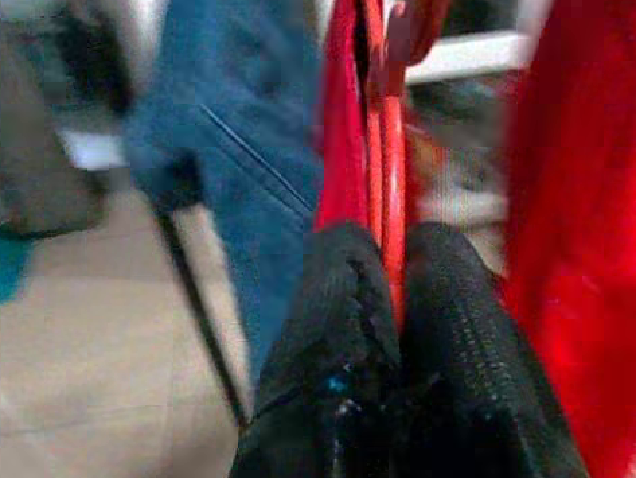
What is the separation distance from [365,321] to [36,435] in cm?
106.7

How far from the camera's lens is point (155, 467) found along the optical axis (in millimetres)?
898

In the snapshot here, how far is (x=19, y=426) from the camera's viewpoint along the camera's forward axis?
978 millimetres

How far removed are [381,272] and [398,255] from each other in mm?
11

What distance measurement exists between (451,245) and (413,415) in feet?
0.089

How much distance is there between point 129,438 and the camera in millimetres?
936

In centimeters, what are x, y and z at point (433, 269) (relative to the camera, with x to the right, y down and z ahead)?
(1.6, 0.4, 7.4)

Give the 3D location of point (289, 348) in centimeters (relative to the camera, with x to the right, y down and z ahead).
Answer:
(-0.3, 1.3, 6.4)

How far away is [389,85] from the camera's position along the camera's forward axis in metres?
0.093

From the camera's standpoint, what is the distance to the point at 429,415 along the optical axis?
6.2cm

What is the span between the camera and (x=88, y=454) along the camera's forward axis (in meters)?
0.928

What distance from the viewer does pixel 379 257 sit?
7.7cm

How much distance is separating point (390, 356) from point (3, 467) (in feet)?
3.514

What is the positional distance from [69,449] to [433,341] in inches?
40.32

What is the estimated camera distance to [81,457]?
92.6cm

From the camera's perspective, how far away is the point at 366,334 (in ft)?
0.204

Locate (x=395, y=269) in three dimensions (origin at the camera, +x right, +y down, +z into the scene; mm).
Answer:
(12, 4, 80)
